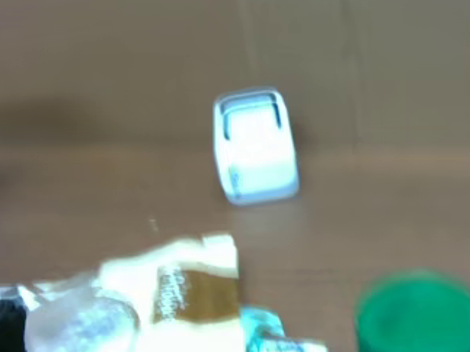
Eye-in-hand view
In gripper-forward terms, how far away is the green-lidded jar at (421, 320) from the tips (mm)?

107

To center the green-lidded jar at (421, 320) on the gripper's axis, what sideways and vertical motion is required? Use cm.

right: 7.3, down: 10.2

